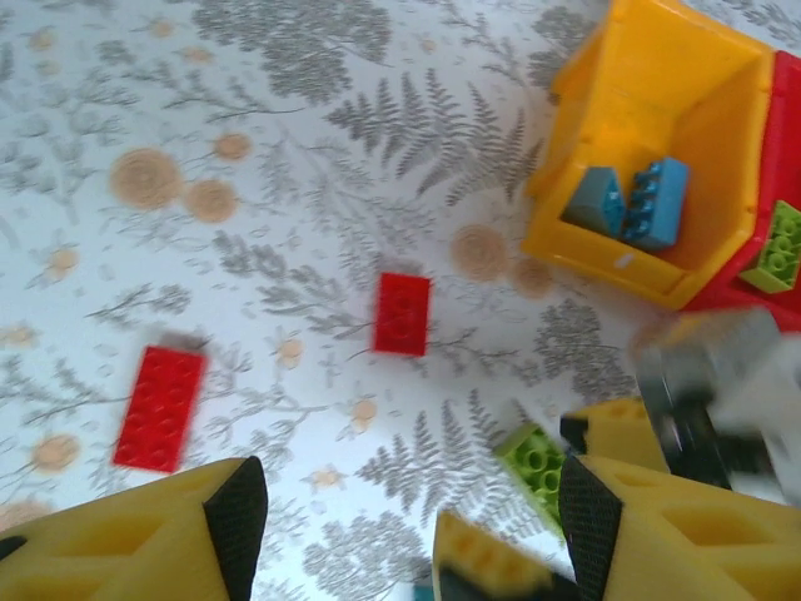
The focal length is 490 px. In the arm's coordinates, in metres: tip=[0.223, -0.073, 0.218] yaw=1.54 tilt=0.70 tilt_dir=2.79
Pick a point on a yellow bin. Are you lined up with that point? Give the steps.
Yellow bin: pixel (588, 251)
Going straight down, the gripper lands at: (325, 429)
Error right in the image ≈ 0.160 m
Error up in the image ≈ 0.106 m
Image right, in the arm's axes = (cos(yaw), sin(yaw)) = (cos(1.54), sin(1.54)) = (0.031, 1.000)
Image up, in the arm's axes = (-sin(yaw), cos(yaw)) = (-1.000, 0.031)
Move = error right × image right + error up × image up = 0.160 × (0.031, 1.000) + 0.106 × (-1.000, 0.031) = (-0.101, 0.163) m
Goal = tip + move = (0.223, -0.073) + (-0.101, 0.163) = (0.122, 0.090) m
Length of the move = √((-0.101)² + 0.163²) = 0.192 m
Lined up (within 0.02 m)? 0.192 ≥ 0.02, so no
